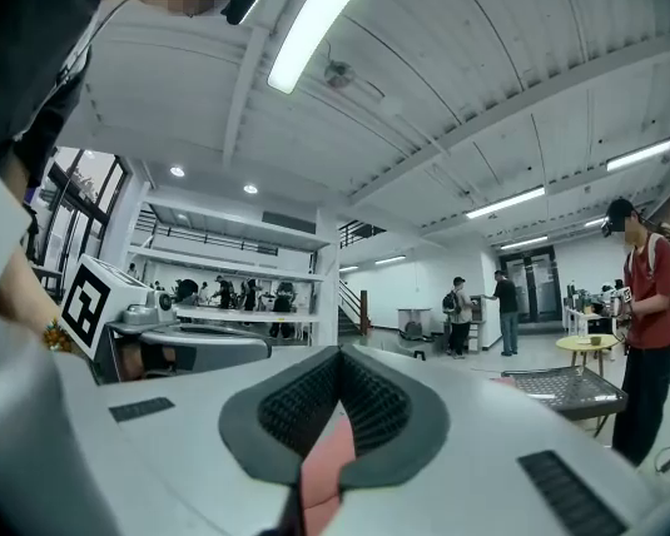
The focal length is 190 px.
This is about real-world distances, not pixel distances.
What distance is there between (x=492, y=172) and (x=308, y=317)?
318.5cm

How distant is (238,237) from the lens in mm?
2209

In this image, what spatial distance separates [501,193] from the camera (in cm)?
247.6

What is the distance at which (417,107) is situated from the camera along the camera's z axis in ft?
4.578

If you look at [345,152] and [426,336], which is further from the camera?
[426,336]

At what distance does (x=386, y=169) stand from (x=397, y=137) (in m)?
0.598

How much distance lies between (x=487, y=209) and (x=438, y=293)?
3053 millimetres

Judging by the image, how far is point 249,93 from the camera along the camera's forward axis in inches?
50.98

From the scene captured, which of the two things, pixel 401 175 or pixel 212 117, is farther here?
pixel 401 175

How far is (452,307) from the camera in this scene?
3734 millimetres

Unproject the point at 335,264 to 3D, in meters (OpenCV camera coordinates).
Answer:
(-0.001, -0.036, 2.252)

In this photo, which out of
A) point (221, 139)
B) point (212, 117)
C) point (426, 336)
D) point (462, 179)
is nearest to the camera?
point (212, 117)

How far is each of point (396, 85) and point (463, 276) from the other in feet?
15.122

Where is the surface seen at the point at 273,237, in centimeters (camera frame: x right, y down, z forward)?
(-71.8, -35.2, 214.2)

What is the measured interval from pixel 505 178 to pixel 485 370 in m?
3.228

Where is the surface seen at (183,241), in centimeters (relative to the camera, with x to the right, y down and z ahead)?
(-617.5, -99.4, 654.5)

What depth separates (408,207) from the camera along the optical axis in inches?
133.41

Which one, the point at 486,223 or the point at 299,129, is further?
the point at 486,223

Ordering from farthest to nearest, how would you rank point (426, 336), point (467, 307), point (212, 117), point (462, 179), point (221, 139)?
point (426, 336) → point (467, 307) → point (462, 179) → point (221, 139) → point (212, 117)

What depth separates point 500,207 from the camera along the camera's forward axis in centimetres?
217.1

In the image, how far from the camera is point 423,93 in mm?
1232

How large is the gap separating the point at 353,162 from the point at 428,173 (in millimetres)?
1107

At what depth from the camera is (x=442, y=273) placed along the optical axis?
15.862ft
